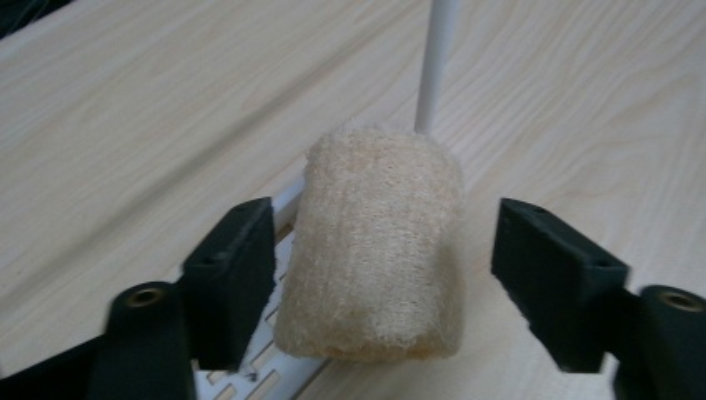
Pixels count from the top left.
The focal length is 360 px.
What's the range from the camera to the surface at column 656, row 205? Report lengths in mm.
176 mm.
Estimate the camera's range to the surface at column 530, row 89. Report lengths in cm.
21.1 cm.
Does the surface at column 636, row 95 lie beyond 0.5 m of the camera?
No.
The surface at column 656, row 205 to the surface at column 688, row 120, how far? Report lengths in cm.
6.3 cm.
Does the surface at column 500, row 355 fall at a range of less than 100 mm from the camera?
No.
